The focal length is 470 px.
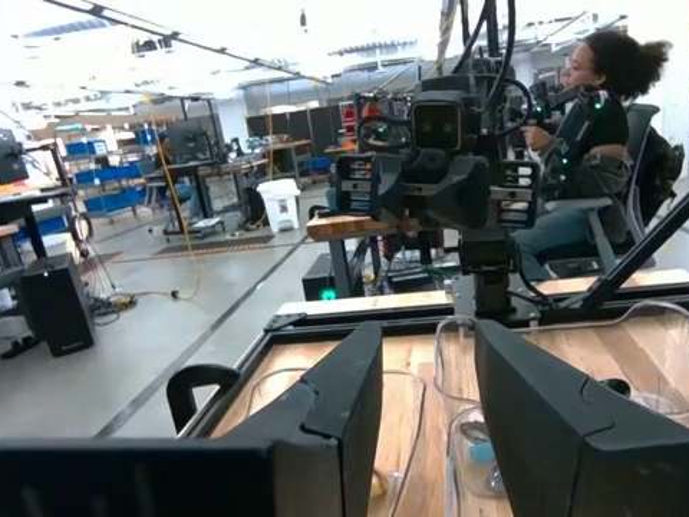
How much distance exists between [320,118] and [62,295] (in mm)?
3301

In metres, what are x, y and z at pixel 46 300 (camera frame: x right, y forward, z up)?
(-1.902, 3.165, -0.273)

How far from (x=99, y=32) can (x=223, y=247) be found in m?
2.537

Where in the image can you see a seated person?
(596, 137)

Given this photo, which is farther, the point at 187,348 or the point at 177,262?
the point at 177,262

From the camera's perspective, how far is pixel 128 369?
2.822m

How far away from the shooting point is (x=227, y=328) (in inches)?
124.29

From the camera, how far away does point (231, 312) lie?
11.197 feet

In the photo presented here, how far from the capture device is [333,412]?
0.210 ft

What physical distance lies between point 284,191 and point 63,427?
335.7cm

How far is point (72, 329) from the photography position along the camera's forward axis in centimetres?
323.6

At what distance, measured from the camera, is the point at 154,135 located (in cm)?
543.1

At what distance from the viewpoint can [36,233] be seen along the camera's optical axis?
3894mm

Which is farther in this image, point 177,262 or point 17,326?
point 177,262

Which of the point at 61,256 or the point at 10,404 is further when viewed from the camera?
the point at 61,256

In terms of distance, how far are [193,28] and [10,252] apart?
2.818m

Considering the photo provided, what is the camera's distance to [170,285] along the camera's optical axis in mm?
4287

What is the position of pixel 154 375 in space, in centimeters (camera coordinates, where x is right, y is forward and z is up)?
(-104.6, 267.8, -65.0)
